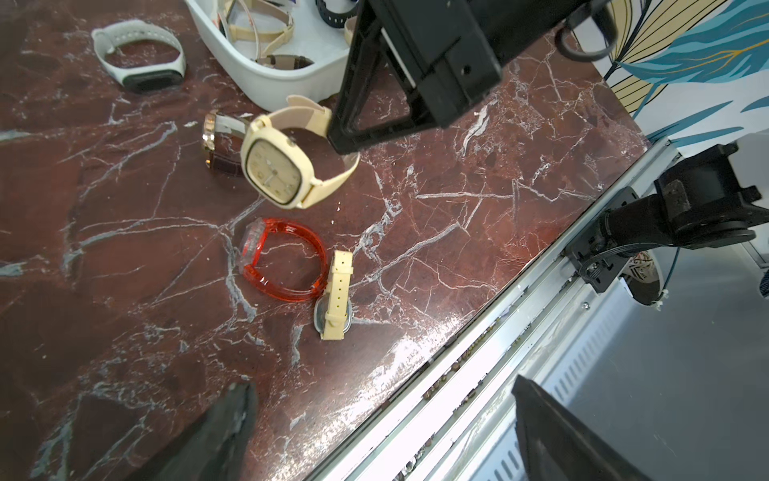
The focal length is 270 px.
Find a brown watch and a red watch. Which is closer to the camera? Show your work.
Brown watch: pixel (230, 126), depth ≈ 25.5 cm
Red watch: pixel (260, 227), depth ≈ 21.8 cm
Compare the depths: 21.8 < 25.5
Closer to the camera: red watch
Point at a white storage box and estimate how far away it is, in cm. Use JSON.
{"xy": [319, 42], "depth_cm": 32.9}
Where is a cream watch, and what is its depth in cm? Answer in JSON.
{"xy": [276, 164], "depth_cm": 13.2}
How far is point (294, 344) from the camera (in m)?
0.23
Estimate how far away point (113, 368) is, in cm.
19.4
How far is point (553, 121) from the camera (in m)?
0.44
